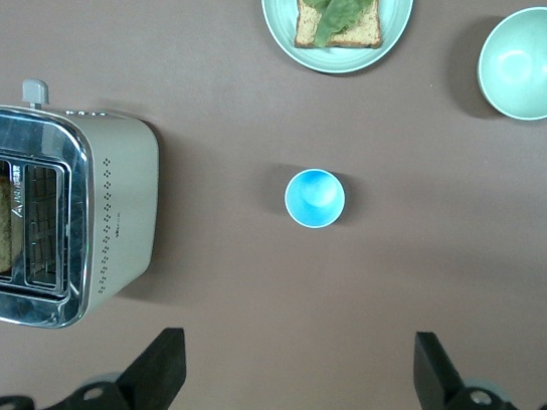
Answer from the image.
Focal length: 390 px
Operator: Rotate the picture 90 degrees clockwise. Does the toaster end up above or below the pale blue cup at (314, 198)?
Robot: Above.
Operator: From the viewpoint of someone standing in front of the camera but facing toward the lens, on which side, left or right, does the pale blue cup sit relative to the toaster?
Robot: Left.
